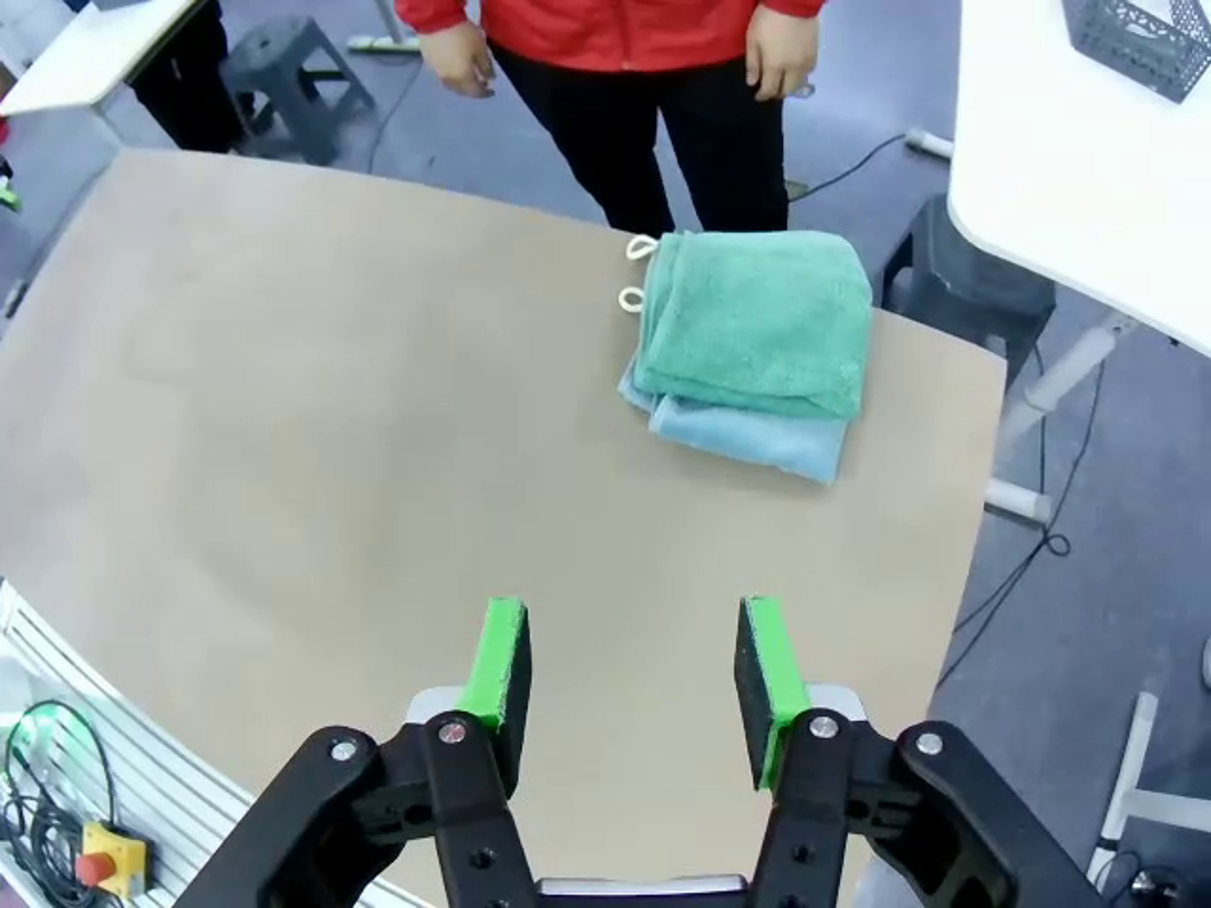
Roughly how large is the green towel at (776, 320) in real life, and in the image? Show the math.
True size ≈ 18.3 cm
Edges: (645, 303), (868, 332)
Apparent size = sqrt((868 - 645)^2 + (332 - 303)^2) = 225 px
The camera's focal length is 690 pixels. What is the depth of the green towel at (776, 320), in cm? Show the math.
Depth = focal length * true size / apparent size = 690 * 18.3 / 225 = 56.1 cm
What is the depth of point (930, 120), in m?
1.74
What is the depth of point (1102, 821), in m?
1.13
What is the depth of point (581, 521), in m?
0.54
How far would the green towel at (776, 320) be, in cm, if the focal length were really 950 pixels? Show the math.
Depth = focal length * true size / apparent size = 950 * 18.3 / 225 = 77.3 cm
